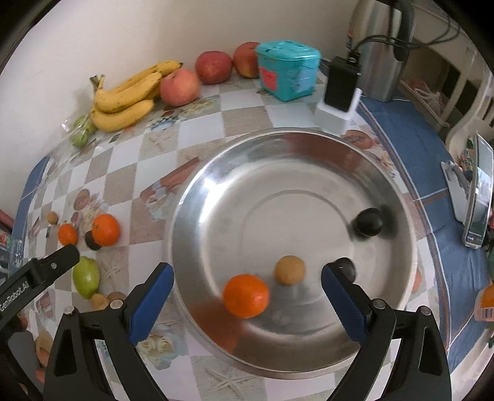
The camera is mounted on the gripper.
Distance of the teal box from the lens?
A) 9 centimetres
B) 6 centimetres
C) 20 centimetres
D) 13 centimetres
C

Distance of the steel bowl from the lens?
A) 19 centimetres
B) 63 centimetres
C) 35 centimetres
A

Distance of the brown fruit at column 290, row 267 from the lens?
A) 3 centimetres
B) 14 centimetres
C) 7 centimetres
D) 1 centimetre
B

